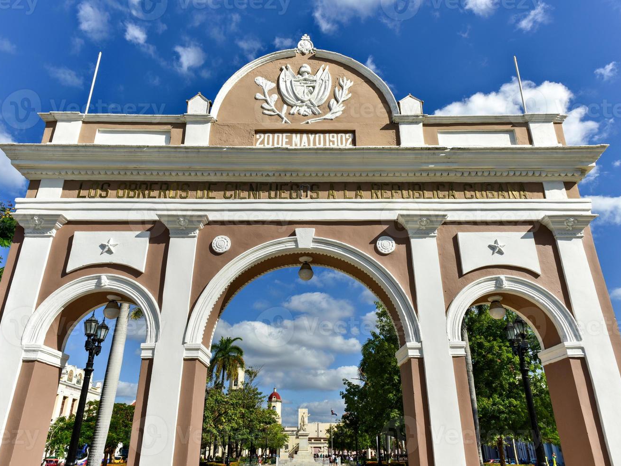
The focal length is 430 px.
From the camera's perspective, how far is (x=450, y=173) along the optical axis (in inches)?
388

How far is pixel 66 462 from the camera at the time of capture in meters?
8.64

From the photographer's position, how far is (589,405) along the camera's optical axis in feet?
26.2

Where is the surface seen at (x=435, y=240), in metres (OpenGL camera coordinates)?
(2.70, -0.17, -9.34)

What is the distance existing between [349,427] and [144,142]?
33.4 m

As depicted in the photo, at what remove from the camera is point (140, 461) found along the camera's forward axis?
7.62 m

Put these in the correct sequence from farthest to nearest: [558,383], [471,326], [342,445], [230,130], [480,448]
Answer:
1. [342,445]
2. [471,326]
3. [480,448]
4. [230,130]
5. [558,383]

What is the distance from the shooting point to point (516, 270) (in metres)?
9.17

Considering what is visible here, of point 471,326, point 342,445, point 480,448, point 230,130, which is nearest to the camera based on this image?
point 230,130

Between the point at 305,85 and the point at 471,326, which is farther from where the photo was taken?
the point at 471,326

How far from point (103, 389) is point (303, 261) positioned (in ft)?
26.9

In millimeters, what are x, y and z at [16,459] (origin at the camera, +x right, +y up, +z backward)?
(-5310, -4077, -7770)

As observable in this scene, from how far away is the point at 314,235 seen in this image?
9509 mm

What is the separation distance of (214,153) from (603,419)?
9.21 m

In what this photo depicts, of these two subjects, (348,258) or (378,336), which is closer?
(348,258)

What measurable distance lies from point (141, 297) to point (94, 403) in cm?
4599

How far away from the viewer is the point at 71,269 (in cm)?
910

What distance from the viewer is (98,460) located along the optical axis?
12.3m

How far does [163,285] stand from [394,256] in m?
4.92

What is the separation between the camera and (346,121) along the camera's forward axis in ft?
34.9

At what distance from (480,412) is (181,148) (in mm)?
17592

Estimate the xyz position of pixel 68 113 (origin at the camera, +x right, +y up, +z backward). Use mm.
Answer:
(-5891, 2913, -10490)

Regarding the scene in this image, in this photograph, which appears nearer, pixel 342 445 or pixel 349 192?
pixel 349 192
